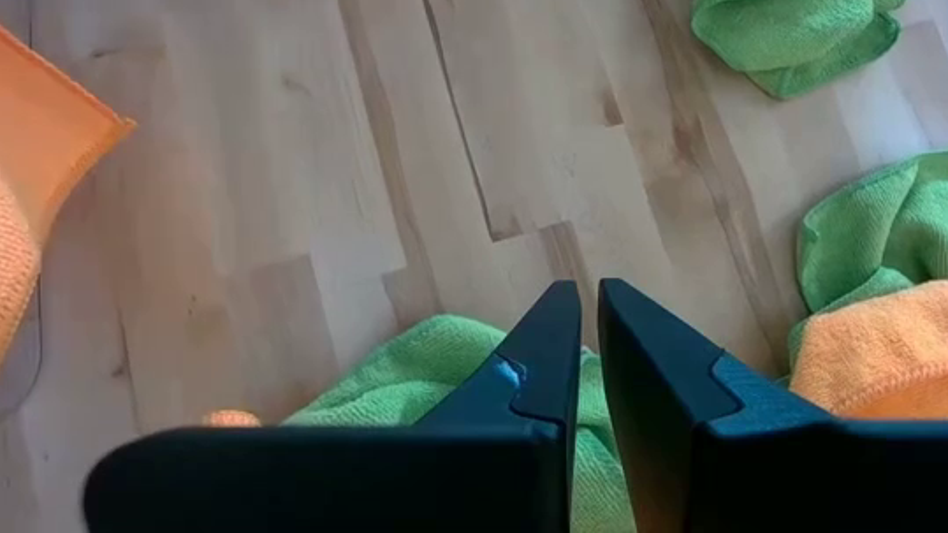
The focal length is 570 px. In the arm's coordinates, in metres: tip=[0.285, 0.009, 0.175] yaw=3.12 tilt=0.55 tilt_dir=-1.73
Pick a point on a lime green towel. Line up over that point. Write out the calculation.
Lime green towel: at (922, 224)
Where the gripper would land: (533, 317)
Offset right in the image ≈ 0.211 m
Offset up in the image ≈ 0.052 m
Image right, in the arm's axes = (cos(yaw), sin(yaw)) = (cos(3.12), sin(3.12)) = (-1.000, 0.022)
Image up, in the arm's axes = (-sin(yaw), cos(yaw)) = (-0.022, -1.000)
Move = offset right × image right + offset up × image up = 0.211 × (-1.000, 0.022) + 0.052 × (-0.022, -1.000) = (-0.212, -0.047) m
New position = tip + move = (0.285, 0.009) + (-0.212, -0.047) = (0.073, -0.038) m
Length of the move = √((-0.212)² + (-0.047)²) = 0.217 m
Already lined up (within 0.02 m)? 0.217 ≥ 0.02, so no
